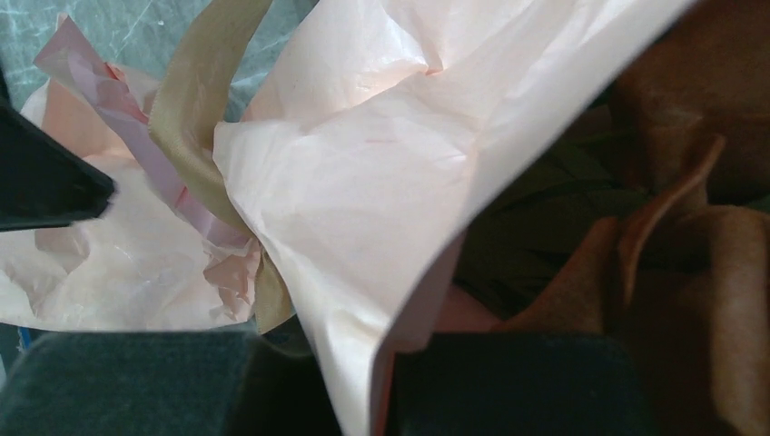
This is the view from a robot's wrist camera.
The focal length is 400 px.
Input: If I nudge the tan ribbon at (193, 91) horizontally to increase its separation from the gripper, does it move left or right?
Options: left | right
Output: left
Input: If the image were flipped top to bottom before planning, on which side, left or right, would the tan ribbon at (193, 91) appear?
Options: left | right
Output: left
